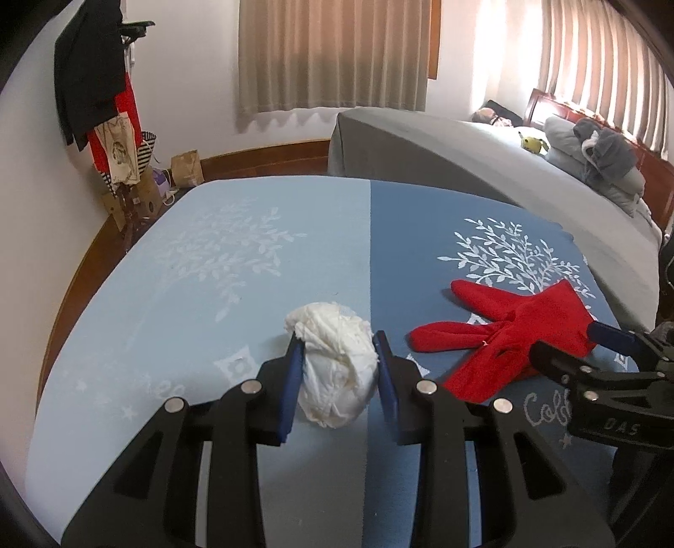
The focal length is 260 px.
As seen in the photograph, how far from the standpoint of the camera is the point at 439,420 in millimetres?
60

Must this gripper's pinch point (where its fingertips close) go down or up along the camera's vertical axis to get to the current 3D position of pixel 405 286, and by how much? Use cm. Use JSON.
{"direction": "up", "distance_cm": 2.8}

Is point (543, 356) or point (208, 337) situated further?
point (208, 337)

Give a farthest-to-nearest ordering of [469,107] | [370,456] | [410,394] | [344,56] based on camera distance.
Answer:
[469,107]
[344,56]
[370,456]
[410,394]

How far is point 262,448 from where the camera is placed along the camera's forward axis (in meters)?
0.11

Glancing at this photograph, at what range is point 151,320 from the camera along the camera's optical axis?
0.527ft

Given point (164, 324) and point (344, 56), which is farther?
point (344, 56)

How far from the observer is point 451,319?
173mm

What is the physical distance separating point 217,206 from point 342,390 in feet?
0.89

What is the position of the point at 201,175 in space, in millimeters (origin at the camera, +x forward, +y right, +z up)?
(1593, -1012, 743)

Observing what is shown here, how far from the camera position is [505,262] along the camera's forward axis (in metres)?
0.22

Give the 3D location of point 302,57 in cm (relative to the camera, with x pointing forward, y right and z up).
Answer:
(129.0, -25.5, 151.2)

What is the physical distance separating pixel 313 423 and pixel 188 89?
2002 millimetres

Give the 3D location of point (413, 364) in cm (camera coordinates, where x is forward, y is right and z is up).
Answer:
(9.1, 2.8, -3.3)

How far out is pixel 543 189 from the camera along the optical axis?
22.59 inches

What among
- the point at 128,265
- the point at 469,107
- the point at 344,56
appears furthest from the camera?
the point at 469,107

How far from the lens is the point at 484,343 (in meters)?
0.14

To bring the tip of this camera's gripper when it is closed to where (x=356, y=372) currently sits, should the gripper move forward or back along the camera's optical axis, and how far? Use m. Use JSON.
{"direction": "back", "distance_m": 0.033}

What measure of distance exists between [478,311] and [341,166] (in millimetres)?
1450

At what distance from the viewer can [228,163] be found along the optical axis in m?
1.69

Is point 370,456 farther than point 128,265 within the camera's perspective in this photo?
No

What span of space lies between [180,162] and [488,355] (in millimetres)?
1998

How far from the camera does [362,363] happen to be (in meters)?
0.10

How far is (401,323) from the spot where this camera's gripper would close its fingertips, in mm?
58

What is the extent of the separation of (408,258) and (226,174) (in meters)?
1.93

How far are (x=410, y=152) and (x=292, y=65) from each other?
1.22 meters

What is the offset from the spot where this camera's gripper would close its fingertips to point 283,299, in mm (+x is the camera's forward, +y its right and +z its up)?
(53, -40, 19)
